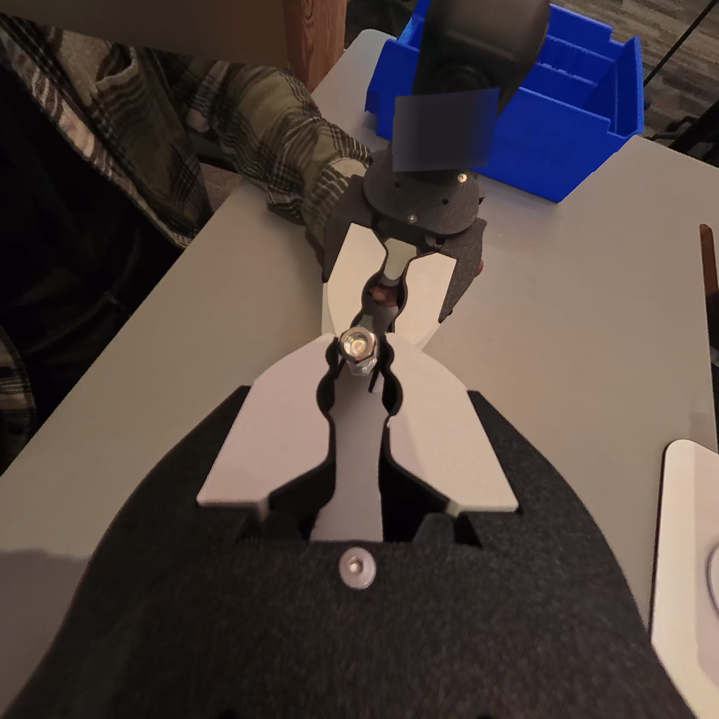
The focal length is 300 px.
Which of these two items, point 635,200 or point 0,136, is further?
point 635,200

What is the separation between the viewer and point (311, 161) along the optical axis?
280mm

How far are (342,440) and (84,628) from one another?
220 mm

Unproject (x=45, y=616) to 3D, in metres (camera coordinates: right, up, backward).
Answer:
(-0.203, -0.167, -0.196)

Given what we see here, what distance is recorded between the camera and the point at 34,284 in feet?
0.847

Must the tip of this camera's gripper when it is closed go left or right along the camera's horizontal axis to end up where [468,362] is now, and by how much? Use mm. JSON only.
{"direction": "right", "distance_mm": 111}

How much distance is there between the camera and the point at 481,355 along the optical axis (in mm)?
310

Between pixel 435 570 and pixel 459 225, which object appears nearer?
pixel 435 570

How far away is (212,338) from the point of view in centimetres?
27.8

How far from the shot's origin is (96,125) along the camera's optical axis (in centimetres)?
24.2

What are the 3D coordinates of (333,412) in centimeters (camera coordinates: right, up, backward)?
(-2.4, -4.7, -26.9)

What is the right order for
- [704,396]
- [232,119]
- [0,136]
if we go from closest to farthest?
[0,136] → [232,119] → [704,396]

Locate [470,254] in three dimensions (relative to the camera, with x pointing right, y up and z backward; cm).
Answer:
(6.7, 6.3, -18.2)

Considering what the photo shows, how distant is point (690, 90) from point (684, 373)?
3.353m

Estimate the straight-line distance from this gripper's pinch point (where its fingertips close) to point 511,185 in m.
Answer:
0.402

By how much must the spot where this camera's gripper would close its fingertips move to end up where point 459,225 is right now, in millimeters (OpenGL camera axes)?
(60, 71, -36)

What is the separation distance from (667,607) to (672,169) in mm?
601

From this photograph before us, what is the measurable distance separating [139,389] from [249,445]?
237 mm

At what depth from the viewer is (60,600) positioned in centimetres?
19.9

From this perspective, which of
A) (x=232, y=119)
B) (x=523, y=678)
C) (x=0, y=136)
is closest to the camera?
(x=523, y=678)

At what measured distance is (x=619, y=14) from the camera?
2.481 metres

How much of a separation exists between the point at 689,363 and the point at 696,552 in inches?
7.78

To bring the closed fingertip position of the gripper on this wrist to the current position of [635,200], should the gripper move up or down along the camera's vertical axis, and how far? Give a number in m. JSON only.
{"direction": "up", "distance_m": 0.219}

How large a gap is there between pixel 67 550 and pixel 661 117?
3299 millimetres

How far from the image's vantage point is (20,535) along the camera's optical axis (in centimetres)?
20.8

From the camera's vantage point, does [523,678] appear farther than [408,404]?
No

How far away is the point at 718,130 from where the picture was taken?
172.0cm
